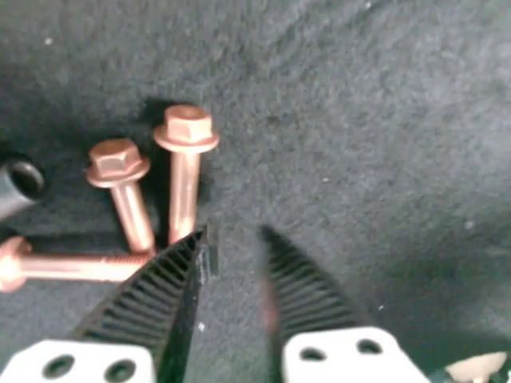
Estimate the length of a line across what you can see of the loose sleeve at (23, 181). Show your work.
Real size ~ 2.0 cm
Endpoints: (23, 155), (23, 210)
Size in pixels = 210 - 155 = 55 px
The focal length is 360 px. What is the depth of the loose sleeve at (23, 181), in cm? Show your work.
Distance from the camera = focal length * real size / size in pixels = 360 * 2.0 / 55 = 13.1 cm
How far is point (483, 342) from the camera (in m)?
0.177
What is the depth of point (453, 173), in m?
0.135
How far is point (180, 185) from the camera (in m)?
0.130
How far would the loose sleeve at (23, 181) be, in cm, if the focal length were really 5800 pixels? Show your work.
Distance from the camera = focal length * real size / size in pixels = 5800 * 2.0 / 55 = 210.9 cm
